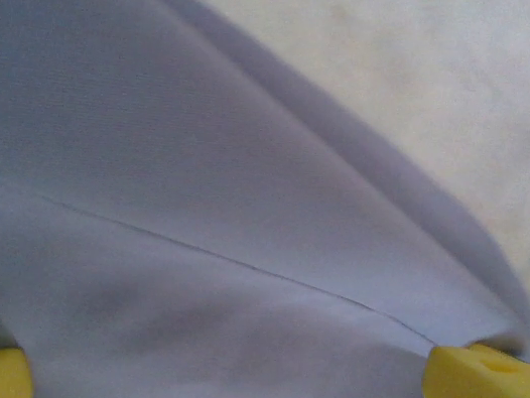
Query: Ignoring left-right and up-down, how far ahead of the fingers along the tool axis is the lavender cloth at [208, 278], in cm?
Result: 2.5
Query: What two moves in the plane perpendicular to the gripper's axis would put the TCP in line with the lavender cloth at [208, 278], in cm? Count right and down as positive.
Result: [-0.5, -0.8]
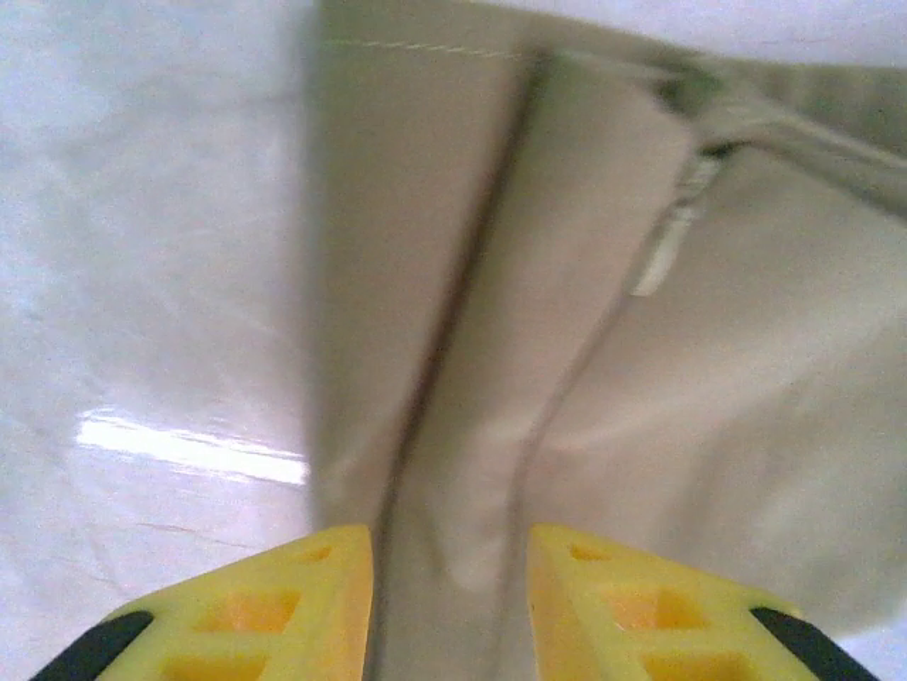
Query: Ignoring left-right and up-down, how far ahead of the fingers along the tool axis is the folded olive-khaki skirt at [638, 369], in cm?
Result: 4.5
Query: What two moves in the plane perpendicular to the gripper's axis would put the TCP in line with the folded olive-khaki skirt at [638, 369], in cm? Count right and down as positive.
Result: [+4.4, -1.0]
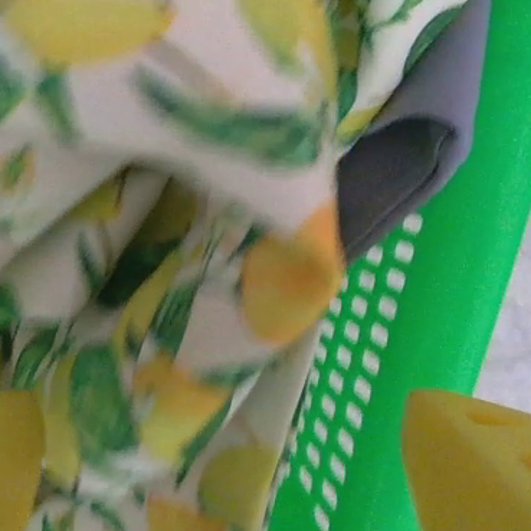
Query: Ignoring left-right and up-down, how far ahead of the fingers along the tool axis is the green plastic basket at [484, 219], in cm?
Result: 4.2
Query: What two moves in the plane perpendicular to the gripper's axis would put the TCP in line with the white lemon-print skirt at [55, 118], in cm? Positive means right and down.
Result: [-2.2, -5.0]
